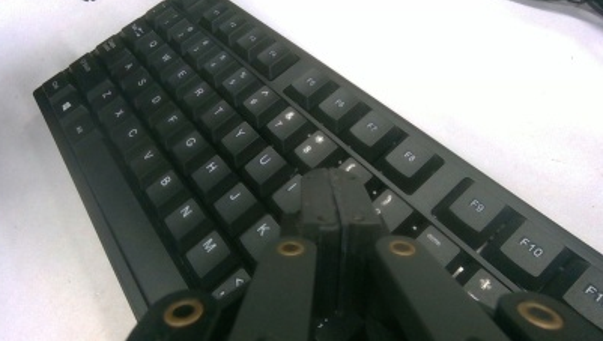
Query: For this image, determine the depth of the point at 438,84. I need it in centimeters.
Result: 16.4 centimeters.
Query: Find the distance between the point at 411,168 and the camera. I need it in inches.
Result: 4.7 inches.
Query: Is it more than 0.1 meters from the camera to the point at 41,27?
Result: Yes.
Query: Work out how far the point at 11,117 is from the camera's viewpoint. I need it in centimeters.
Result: 21.1 centimeters.
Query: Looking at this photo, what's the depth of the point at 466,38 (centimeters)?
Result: 17.5 centimeters.
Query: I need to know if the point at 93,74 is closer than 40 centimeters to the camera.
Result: Yes.
